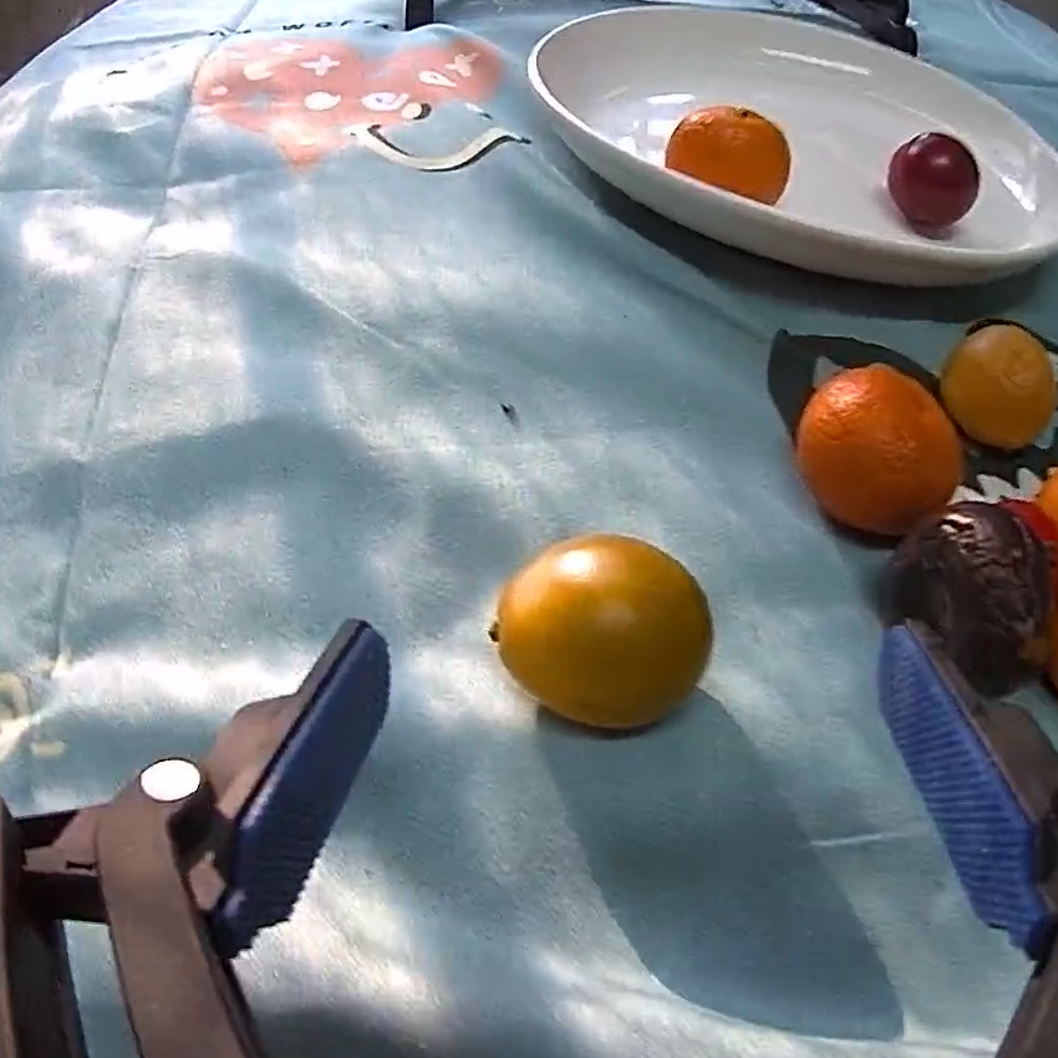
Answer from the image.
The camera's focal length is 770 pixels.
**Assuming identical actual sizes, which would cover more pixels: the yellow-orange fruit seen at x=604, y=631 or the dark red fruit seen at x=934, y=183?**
The yellow-orange fruit.

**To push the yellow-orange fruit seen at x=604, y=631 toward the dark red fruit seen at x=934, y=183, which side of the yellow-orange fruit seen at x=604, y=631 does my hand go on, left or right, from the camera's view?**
Left.

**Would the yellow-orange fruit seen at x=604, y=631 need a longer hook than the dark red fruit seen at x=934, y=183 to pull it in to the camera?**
No.

